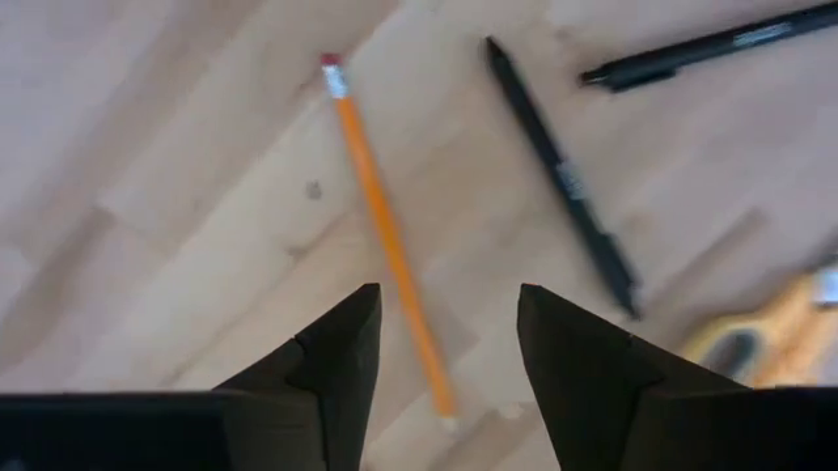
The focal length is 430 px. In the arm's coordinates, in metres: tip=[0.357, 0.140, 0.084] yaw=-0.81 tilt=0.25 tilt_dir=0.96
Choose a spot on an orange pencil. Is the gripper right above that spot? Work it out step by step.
Orange pencil: at (388, 238)
Where the gripper would land: (449, 248)
Error right in the picture ≈ -0.029 m
Error up in the picture ≈ 0.004 m
Picture right, in the arm's axes = (cos(yaw), sin(yaw)) = (cos(-0.81), sin(-0.81)) = (0.689, -0.724)
Picture up, in the arm's axes = (-sin(yaw), cos(yaw)) = (0.724, 0.689)
Move = error right × picture right + error up × picture up = -0.029 × (0.689, -0.724) + 0.004 × (0.724, 0.689) = (-0.017, 0.024) m
Target = tip + move = (0.357, 0.140) + (-0.017, 0.024) = (0.340, 0.164) m
Distance to move = √((-0.017)² + 0.024²) = 0.029 m
Lined up (within 0.02 m)? 0.029 ≥ 0.02, so no
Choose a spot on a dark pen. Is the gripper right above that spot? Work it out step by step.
Dark pen: at (563, 173)
Where the gripper would land: (449, 248)
Error right in the picture ≈ 0.049 m
Error up in the picture ≈ 0.034 m
Picture right, in the arm's axes = (cos(yaw), sin(yaw)) = (cos(-0.81), sin(-0.81)) = (0.689, -0.724)
Picture up, in the arm's axes = (-sin(yaw), cos(yaw)) = (0.724, 0.689)
Move = error right × picture right + error up × picture up = 0.049 × (0.689, -0.724) + 0.034 × (0.724, 0.689) = (0.058, -0.012) m
Target = tip + move = (0.357, 0.140) + (0.058, -0.012) = (0.415, 0.128) m
Distance to move = √(0.058² + (-0.012)²) = 0.059 m
Lined up (within 0.02 m)? 0.059 ≥ 0.02, so no
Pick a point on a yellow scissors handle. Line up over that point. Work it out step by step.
Yellow scissors handle: at (773, 330)
Where the gripper would land: (449, 248)
Error right in the picture ≈ 0.150 m
Error up in the picture ≈ -0.038 m
Picture right, in the arm's axes = (cos(yaw), sin(yaw)) = (cos(-0.81), sin(-0.81)) = (0.689, -0.724)
Picture up, in the arm's axes = (-sin(yaw), cos(yaw)) = (0.724, 0.689)
Move = error right × picture right + error up × picture up = 0.150 × (0.689, -0.724) + (-0.038) × (0.724, 0.689) = (0.076, -0.135) m
Target = tip + move = (0.357, 0.140) + (0.076, -0.135) = (0.433, 0.005) m
Distance to move = √(0.076² + (-0.135)²) = 0.155 m
Lined up already (within 0.02 m)? 0.155 ≥ 0.02, so no
